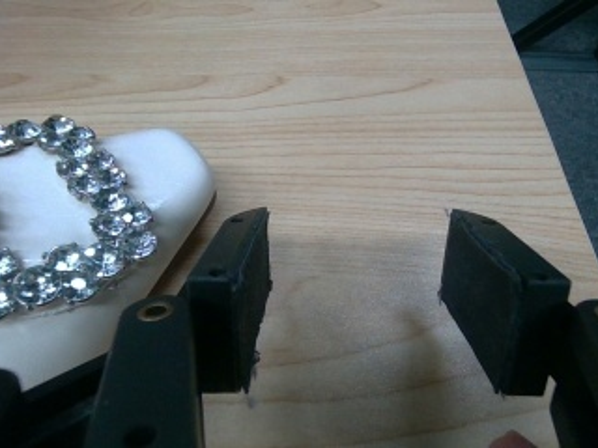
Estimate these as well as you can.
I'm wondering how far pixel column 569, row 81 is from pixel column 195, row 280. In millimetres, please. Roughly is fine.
1153
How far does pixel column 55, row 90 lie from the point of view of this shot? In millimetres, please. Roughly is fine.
183
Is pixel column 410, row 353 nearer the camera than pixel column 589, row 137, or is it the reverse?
pixel column 410, row 353
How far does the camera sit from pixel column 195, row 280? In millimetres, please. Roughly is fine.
69
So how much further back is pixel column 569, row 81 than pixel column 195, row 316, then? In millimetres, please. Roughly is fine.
870
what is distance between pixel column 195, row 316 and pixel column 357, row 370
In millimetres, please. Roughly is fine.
58
